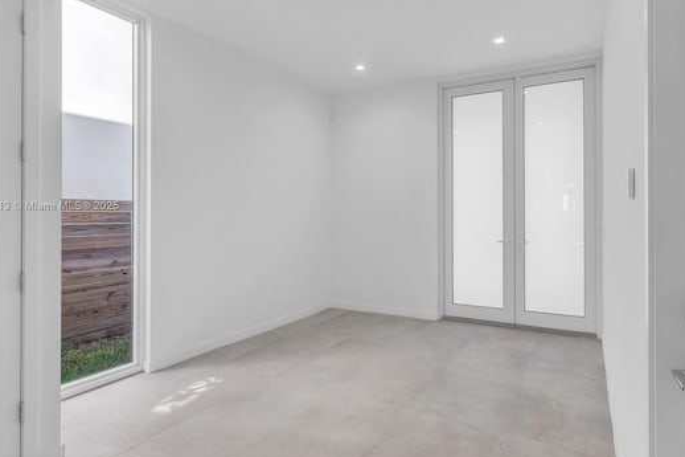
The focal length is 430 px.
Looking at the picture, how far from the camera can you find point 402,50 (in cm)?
437

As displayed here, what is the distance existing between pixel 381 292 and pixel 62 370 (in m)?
3.51

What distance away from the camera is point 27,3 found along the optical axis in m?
2.22

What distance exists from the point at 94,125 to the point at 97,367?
1.89m

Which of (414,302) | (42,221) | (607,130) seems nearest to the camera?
(42,221)

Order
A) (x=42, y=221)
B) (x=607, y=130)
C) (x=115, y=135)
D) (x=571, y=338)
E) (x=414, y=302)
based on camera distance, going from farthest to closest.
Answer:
1. (x=414, y=302)
2. (x=571, y=338)
3. (x=115, y=135)
4. (x=607, y=130)
5. (x=42, y=221)

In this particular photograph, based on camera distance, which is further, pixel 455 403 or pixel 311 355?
pixel 311 355

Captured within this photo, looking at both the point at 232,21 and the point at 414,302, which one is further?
the point at 414,302

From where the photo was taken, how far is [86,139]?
3407 millimetres

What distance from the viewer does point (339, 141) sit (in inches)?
237

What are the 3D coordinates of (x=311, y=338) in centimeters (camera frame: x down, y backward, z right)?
(115, -464, -32)

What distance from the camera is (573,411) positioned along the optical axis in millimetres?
2806

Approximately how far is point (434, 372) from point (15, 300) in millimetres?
2842

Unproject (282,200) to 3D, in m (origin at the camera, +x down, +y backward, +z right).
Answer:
(-0.34, -5.22, -0.71)

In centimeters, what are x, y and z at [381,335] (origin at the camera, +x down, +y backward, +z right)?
(115, -469, 43)

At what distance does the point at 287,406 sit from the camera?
304cm

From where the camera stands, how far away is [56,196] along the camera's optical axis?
238 cm

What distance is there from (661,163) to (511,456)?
1.93 meters

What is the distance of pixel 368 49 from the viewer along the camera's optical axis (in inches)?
172

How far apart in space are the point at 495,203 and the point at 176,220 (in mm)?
3491

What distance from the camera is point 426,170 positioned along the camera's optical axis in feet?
17.5

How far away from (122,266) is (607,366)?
13.0ft

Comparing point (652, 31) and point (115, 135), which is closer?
point (652, 31)
